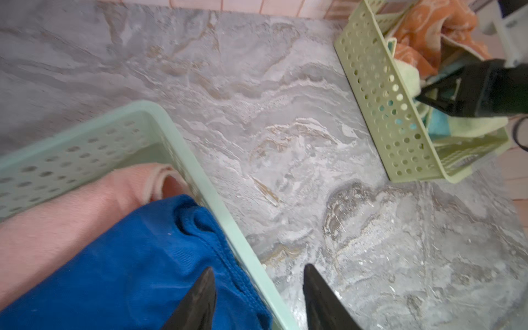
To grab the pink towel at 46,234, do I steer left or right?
Left.
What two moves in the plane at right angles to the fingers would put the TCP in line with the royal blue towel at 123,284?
120 mm to the left and 74 mm down.
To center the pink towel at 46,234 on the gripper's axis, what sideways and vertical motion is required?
193 mm to the left and 38 mm down.
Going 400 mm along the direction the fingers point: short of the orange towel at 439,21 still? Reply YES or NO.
NO.
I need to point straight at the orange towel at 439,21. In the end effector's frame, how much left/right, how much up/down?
293 mm to the right and 153 mm up.
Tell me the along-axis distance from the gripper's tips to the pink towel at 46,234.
Around 67 mm.
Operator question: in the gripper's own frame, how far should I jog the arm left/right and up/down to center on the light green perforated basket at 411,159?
236 mm to the right and 26 mm down.
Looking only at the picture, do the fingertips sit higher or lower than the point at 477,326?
Higher.
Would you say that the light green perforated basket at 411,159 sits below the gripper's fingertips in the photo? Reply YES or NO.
NO.
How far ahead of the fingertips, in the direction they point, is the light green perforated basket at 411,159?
Around 193 mm.
